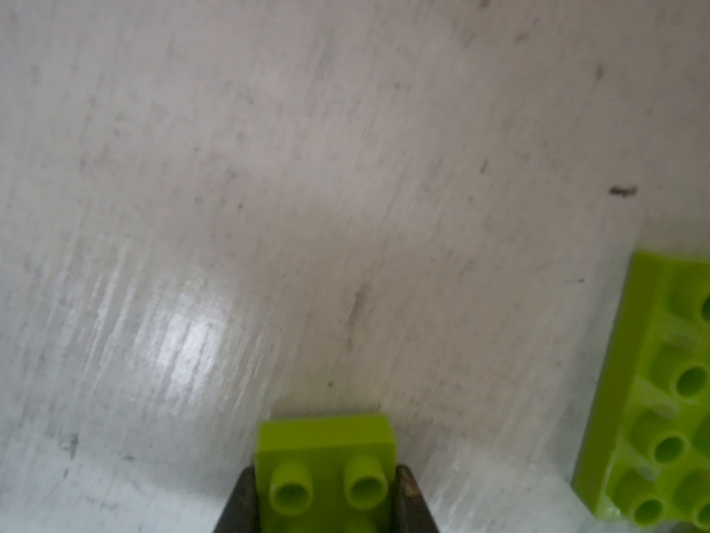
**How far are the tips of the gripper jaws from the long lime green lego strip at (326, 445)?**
0.7 in.

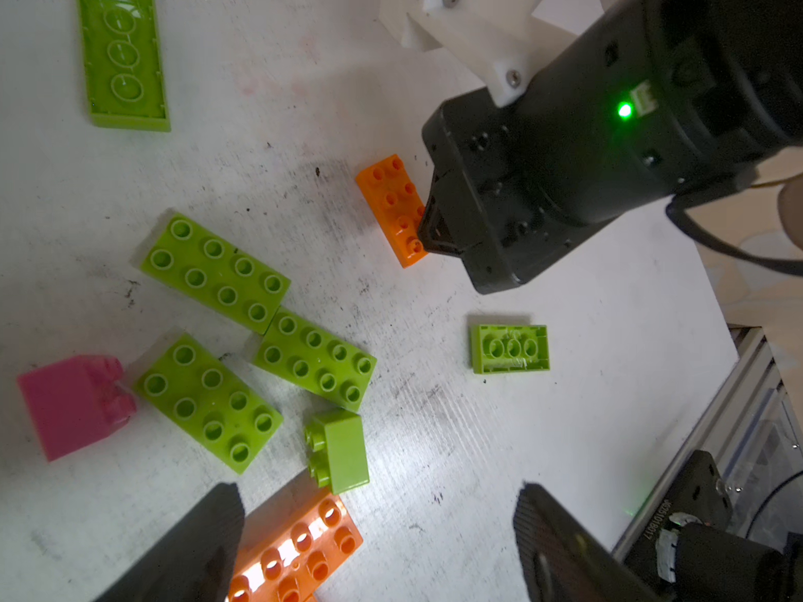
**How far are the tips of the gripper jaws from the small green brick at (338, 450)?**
2.9 in.

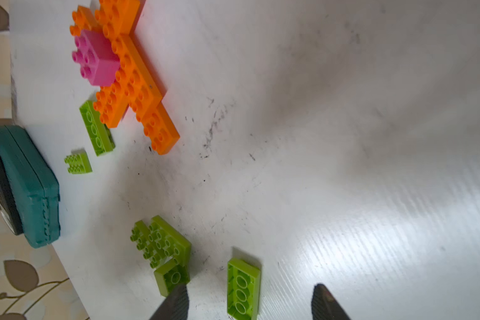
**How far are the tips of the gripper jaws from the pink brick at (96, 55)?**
8.7 in.

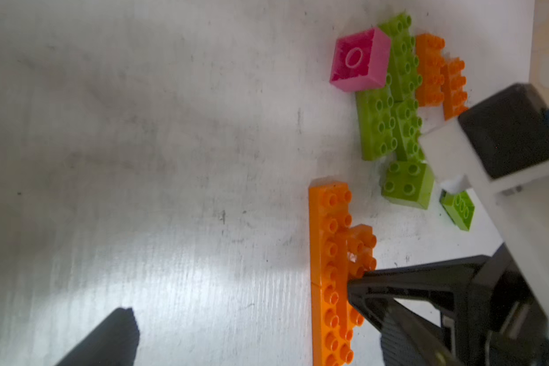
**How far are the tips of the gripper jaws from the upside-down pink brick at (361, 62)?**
6.3 in.

